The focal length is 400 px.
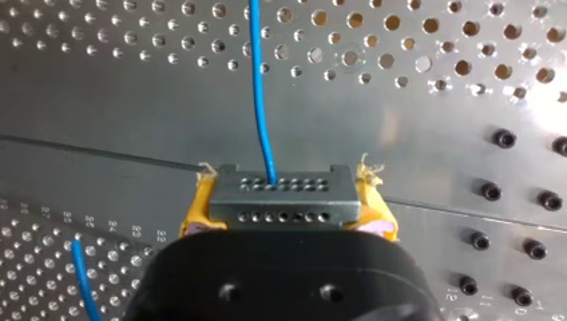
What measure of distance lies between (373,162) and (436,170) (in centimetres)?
3.6

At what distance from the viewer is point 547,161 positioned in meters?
0.216

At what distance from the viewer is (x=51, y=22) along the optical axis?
0.269m

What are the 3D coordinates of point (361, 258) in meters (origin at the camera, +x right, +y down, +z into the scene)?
(0.016, 0.019, 0.080)

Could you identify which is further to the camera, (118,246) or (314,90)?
(118,246)

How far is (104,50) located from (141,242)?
13.8cm

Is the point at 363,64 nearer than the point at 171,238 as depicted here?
Yes

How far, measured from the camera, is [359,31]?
223 millimetres

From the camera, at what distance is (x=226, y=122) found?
257 millimetres

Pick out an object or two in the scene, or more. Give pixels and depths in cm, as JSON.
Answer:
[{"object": "connector", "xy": [281, 197], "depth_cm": 11.8}]

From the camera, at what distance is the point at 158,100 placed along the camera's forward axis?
26.5 centimetres

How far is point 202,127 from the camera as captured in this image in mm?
262

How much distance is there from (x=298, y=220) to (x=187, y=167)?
6.64 inches

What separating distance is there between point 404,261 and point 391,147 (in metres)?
0.159

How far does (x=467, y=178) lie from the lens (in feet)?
0.751

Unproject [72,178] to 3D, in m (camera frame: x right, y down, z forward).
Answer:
(-0.156, 0.010, 0.299)

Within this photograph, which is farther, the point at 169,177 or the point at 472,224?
the point at 169,177

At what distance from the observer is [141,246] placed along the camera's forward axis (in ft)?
0.982
